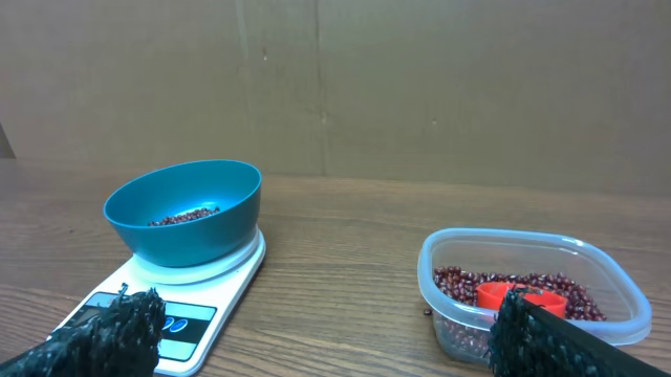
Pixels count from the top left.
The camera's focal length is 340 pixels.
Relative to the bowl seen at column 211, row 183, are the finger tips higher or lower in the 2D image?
lower
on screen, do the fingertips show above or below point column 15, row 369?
above
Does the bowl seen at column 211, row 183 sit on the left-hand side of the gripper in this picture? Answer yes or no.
yes
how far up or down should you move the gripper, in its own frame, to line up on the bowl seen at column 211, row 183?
down by 4.6 in
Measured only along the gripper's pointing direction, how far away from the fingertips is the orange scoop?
about 6.4 in
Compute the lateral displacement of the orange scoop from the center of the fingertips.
right by 5.5 in
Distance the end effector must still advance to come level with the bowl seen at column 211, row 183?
about 13.7 in
